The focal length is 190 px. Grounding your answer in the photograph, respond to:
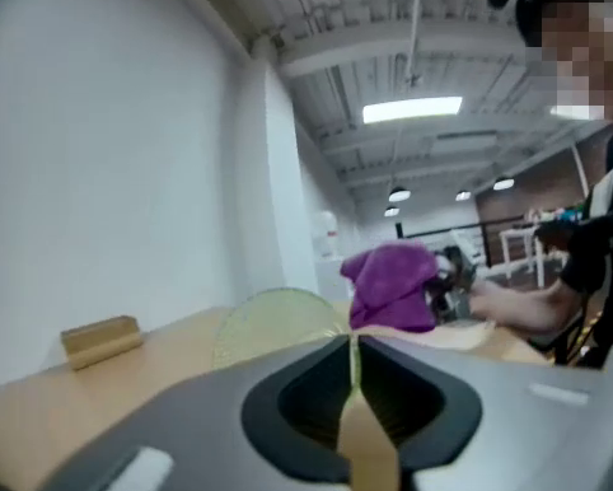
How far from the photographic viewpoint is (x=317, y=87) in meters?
1.93

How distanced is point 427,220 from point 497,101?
9.489ft

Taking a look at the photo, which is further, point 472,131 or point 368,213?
point 368,213

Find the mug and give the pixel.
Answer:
(277, 322)

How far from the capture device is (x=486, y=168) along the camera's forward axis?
10.769 feet

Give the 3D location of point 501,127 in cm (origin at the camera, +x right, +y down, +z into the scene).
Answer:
(325.8, -209.2, 192.1)

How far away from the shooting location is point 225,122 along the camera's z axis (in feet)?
3.62

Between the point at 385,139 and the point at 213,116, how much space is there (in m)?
2.81

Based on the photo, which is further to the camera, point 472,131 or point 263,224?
point 472,131

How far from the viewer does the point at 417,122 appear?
2.49m

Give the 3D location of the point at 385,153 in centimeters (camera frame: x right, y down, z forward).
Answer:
(167.0, -203.1, 367.0)

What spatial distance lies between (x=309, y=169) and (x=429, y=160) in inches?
116.69

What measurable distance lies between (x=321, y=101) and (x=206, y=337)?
9.126 feet

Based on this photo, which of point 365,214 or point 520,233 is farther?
point 365,214

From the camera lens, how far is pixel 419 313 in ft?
0.61

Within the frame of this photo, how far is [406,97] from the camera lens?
200.2 cm

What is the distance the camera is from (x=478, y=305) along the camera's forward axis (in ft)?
0.63

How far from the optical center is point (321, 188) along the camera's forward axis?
309.3 cm
